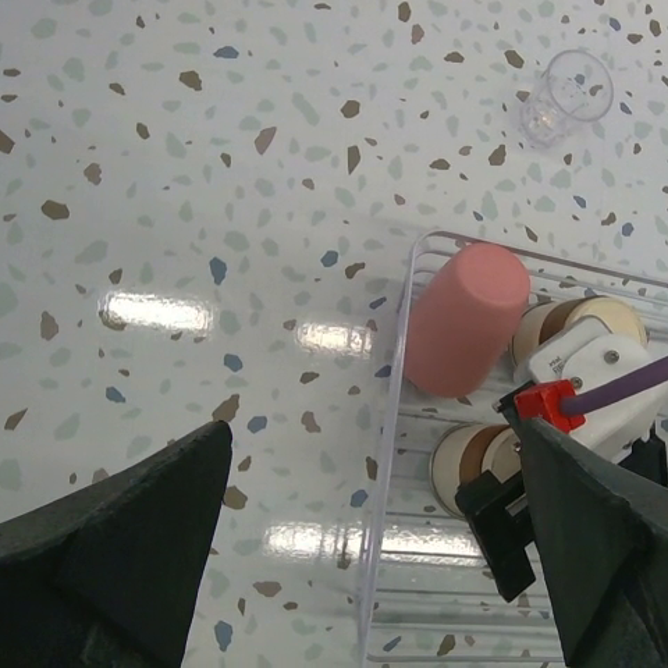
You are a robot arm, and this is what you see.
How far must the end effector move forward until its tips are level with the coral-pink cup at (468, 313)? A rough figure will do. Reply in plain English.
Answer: In the gripper's forward direction, the gap from the tips to the coral-pink cup at (468, 313) measures 16 centimeters.
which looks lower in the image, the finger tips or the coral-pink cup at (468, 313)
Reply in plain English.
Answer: The finger tips are lower in the image.
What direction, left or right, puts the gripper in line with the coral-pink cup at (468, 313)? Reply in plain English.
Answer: Relative to the gripper, the coral-pink cup at (468, 313) is on the right.
